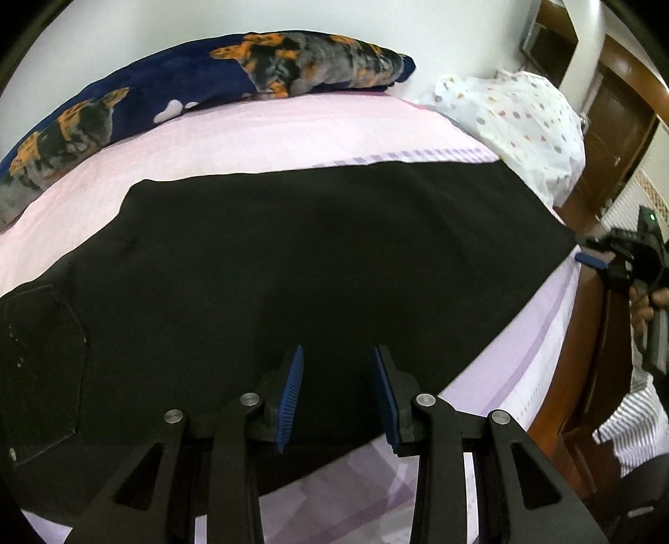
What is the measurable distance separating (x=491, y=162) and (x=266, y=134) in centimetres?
37.7

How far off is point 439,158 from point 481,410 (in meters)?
0.32

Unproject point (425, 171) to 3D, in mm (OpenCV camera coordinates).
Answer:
(109, -134, 276)

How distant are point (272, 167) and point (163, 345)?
0.631ft

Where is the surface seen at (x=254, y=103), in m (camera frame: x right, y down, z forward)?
(-0.133, -0.298, 0.338)

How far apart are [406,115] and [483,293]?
40.7 centimetres

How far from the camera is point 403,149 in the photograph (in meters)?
0.31

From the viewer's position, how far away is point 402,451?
0.07 meters

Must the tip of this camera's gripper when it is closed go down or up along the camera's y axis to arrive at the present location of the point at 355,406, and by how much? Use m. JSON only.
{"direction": "down", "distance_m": 0.029}

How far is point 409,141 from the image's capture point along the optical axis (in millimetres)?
329

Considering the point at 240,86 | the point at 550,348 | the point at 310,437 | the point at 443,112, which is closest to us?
the point at 310,437

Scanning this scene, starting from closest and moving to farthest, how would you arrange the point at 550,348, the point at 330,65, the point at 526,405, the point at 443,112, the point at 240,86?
the point at 526,405 < the point at 550,348 < the point at 240,86 < the point at 330,65 < the point at 443,112

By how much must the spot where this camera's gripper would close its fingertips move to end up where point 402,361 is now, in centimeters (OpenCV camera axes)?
(4.0, 1.1, 1.0)

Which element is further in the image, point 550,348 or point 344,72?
point 344,72

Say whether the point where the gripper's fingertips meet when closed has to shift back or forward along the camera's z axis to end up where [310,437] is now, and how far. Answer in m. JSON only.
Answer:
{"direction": "back", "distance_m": 0.020}

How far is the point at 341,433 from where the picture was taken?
0.11 m

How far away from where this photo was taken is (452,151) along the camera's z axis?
346mm

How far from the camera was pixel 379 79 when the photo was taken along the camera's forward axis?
0.43 m

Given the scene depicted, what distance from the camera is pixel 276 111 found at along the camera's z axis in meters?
0.32

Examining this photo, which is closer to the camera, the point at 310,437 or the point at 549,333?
the point at 310,437

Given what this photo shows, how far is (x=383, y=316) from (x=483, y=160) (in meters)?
0.39

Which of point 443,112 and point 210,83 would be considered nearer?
point 210,83

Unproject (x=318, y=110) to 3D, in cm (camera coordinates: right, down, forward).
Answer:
(-2.6, -27.5, 34.5)

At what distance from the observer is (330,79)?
0.38 m

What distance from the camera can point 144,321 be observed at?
123 mm

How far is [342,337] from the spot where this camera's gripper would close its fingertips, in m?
0.01
